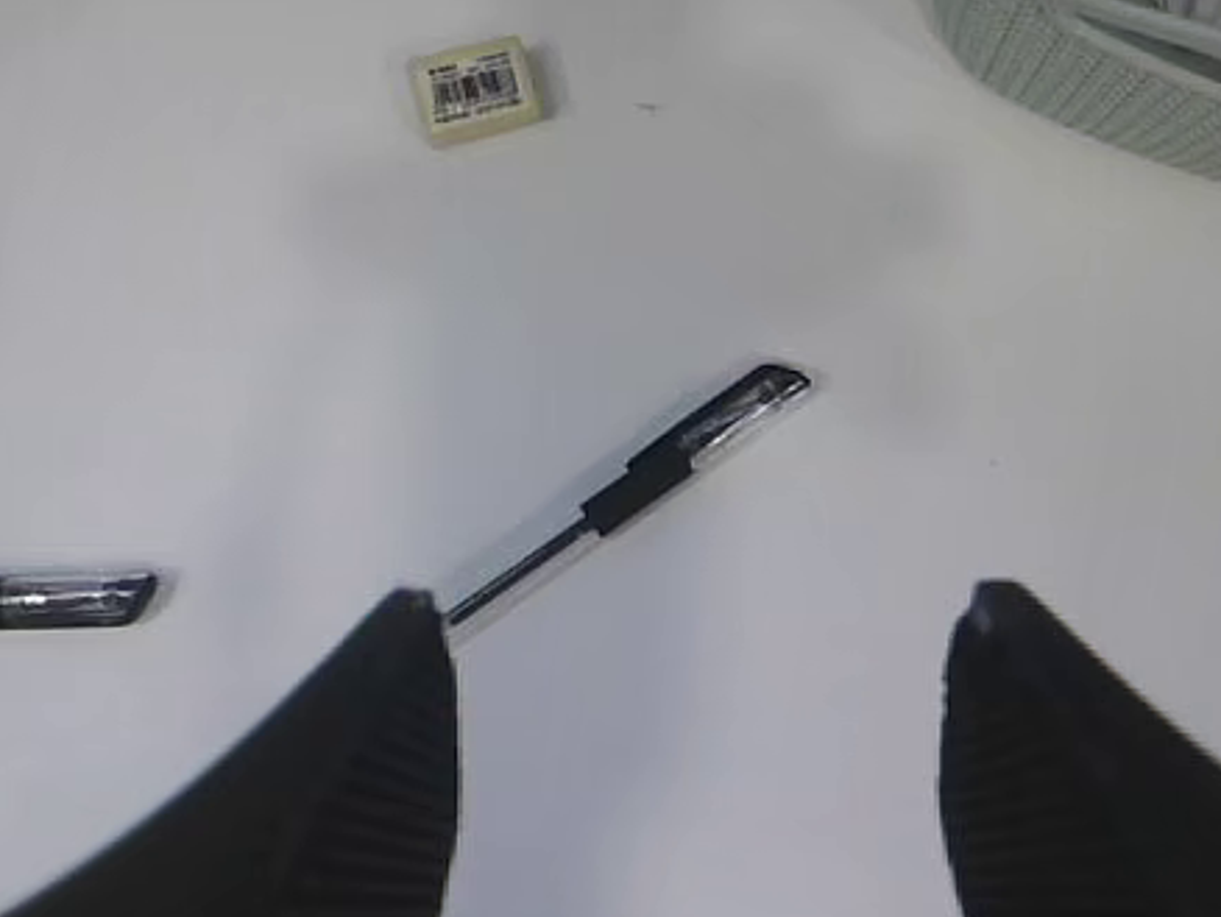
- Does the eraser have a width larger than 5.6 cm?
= no
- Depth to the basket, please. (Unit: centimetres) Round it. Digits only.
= 30
